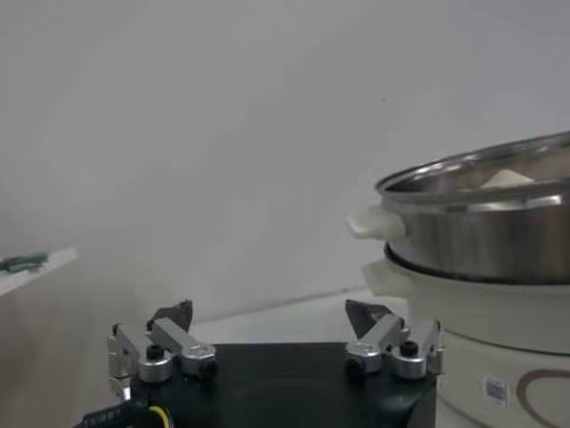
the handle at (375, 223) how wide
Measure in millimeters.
About 56 mm, judging by the image.
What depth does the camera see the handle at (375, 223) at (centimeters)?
Around 36.4 cm.
